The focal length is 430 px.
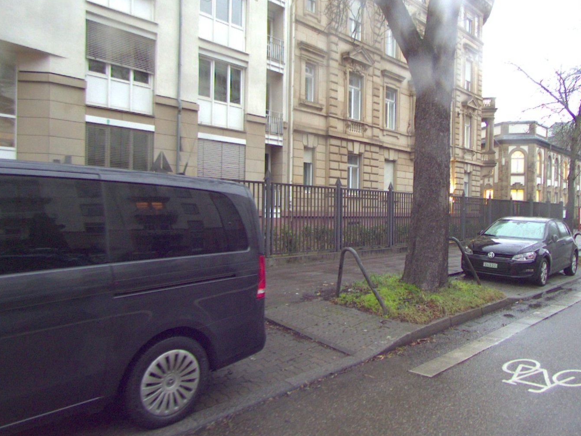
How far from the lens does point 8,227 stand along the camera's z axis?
2536 millimetres

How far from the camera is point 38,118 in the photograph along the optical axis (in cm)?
1240

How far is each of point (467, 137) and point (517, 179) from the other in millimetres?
13651

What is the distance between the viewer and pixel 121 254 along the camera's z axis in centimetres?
300

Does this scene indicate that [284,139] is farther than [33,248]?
Yes

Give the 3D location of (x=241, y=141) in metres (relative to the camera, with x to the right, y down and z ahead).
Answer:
(-1.89, -2.85, 16.85)

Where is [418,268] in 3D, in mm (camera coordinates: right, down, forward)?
(2143, 818, 7155)

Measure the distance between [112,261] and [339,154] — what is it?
18.2 metres

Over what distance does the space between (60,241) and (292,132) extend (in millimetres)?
16464

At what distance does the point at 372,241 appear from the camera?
13.4 meters

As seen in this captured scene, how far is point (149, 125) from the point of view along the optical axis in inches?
565

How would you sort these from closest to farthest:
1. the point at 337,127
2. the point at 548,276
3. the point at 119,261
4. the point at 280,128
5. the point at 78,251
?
the point at 78,251
the point at 119,261
the point at 548,276
the point at 280,128
the point at 337,127

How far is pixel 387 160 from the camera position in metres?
23.8

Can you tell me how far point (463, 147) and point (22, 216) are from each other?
30.0m

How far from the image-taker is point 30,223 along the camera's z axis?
2.63 meters

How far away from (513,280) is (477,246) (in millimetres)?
1004

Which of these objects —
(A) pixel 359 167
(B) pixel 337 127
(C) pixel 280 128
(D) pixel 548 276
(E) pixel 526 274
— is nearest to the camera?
(E) pixel 526 274

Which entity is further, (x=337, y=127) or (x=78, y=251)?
(x=337, y=127)

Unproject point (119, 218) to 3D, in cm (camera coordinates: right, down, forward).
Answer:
(-117, 0, 303)

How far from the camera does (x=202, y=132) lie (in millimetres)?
15671

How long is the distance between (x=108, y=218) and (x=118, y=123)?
11881mm

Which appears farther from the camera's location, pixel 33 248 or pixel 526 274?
pixel 526 274

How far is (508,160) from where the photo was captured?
3959 centimetres
